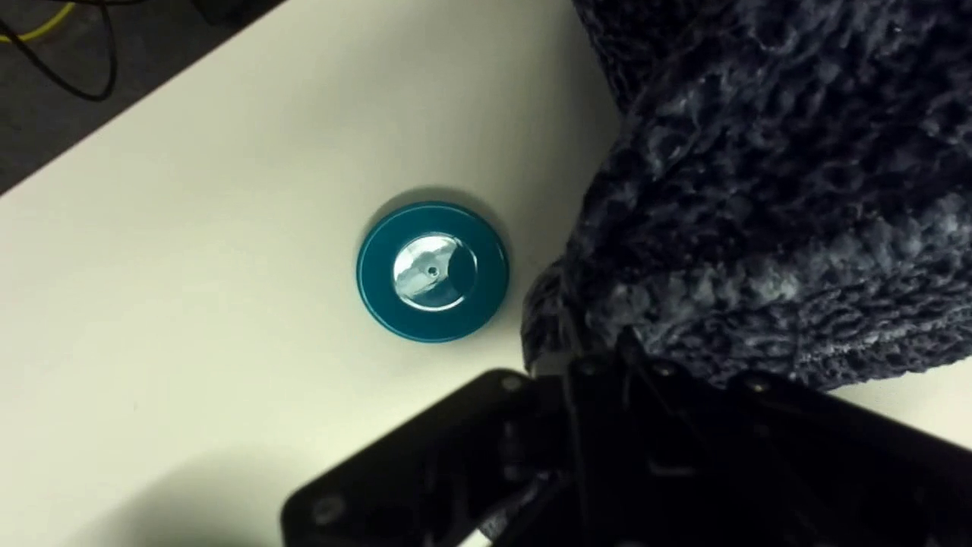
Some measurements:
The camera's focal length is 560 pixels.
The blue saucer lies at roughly 37 centimeters from the camera.
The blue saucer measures 10 centimeters across.
